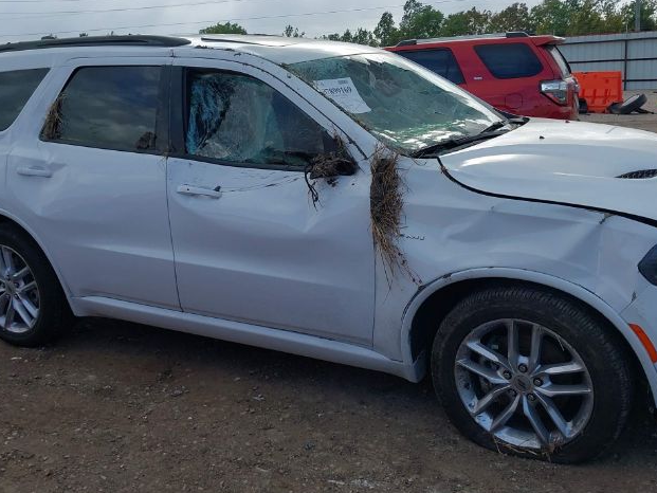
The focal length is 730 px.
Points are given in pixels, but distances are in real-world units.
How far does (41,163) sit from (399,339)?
2.31m

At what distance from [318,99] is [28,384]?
2340 millimetres

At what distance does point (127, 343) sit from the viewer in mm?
4688

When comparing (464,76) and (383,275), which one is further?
(464,76)

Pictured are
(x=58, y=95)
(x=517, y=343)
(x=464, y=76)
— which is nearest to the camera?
(x=517, y=343)

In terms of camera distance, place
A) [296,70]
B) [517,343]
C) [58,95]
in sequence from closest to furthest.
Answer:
[517,343]
[296,70]
[58,95]

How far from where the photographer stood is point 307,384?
394 cm

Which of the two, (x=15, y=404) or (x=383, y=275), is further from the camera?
(x=15, y=404)

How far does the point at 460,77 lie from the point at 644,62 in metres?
25.7

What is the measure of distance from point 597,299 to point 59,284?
10.1 feet

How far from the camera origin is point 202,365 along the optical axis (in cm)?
424

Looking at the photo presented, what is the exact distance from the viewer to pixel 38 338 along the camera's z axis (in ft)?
14.8

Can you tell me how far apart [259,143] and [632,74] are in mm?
32014

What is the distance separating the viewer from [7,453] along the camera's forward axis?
343 cm

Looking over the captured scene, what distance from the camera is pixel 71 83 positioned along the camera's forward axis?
414 centimetres

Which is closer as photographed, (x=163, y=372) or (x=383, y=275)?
(x=383, y=275)

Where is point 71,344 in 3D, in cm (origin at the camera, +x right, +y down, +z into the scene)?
(-164, 62, 470)

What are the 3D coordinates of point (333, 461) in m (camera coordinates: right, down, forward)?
(0.02, 0.93, 3.21)

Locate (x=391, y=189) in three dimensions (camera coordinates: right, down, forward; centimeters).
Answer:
(27, -24, 305)

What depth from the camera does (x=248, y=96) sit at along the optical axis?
3.54 metres

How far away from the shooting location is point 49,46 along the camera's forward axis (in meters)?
4.40

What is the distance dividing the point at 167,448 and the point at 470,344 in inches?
57.5

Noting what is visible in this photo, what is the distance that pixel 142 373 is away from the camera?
13.8 feet
